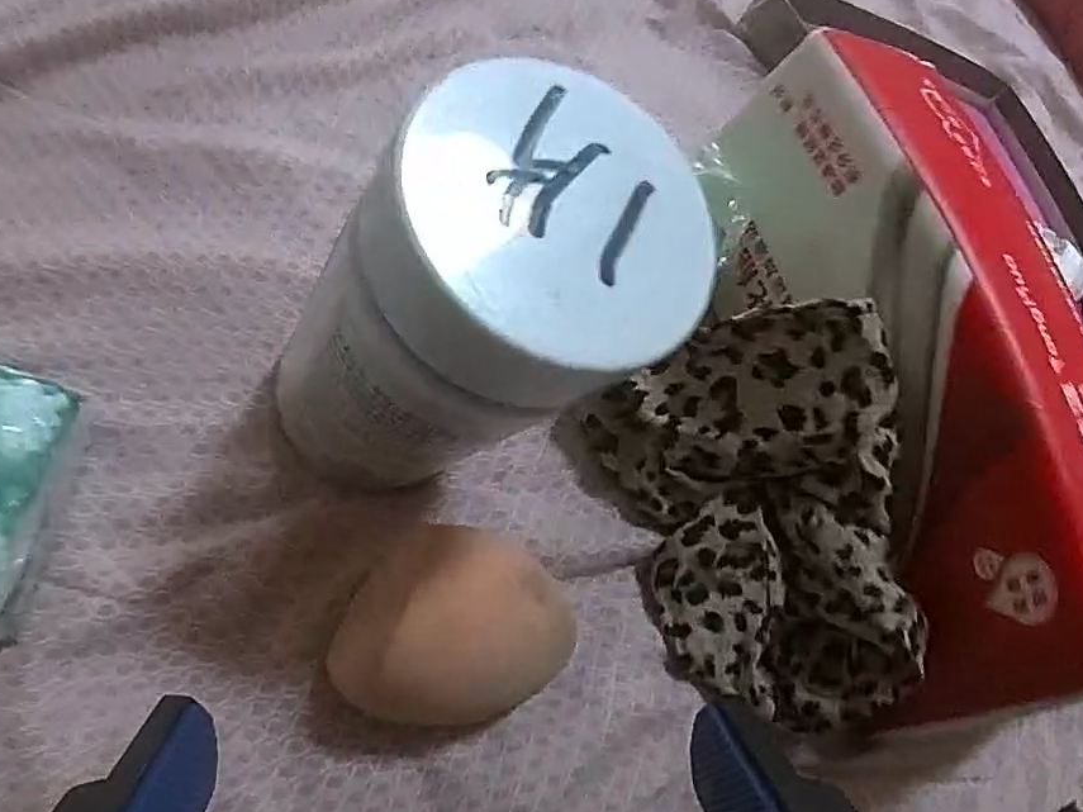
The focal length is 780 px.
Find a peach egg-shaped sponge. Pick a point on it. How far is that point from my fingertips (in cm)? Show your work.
Where the fingertips would meet: pixel (457, 693), depth ≈ 13.1 cm
Peach egg-shaped sponge: pixel (451, 640), depth ≈ 13.6 cm
Forward = object depth - fingertip depth = 13.6 - 13.1 = 0.5 cm
Right of the fingertips ≈ -0.1 cm
Down from the fingertips ≈ -0.8 cm
Distance = √(forward² + right² + down²) = √(0.5² + (-0.1)² + (-0.8)²) = 0.9 cm
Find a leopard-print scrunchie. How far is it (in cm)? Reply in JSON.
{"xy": [772, 497], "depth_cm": 17.7}
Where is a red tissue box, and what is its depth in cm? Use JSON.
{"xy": [1026, 419], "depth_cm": 13.7}
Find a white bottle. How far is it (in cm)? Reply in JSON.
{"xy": [469, 294], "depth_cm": 8.9}
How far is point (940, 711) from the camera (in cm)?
16.4
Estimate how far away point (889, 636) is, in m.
0.156
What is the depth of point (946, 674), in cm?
16.1
